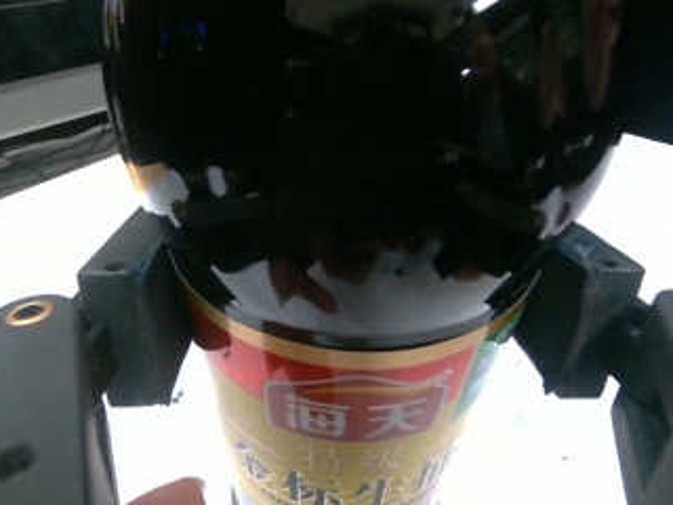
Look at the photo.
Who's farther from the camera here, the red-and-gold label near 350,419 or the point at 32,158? The point at 32,158
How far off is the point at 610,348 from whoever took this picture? 0.078 m
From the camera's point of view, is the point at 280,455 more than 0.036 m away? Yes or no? Yes
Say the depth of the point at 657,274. 0.269 m
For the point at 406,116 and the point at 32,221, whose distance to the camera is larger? The point at 32,221
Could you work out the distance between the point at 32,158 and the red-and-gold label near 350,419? 2.065 m
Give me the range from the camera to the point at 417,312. 0.062 m
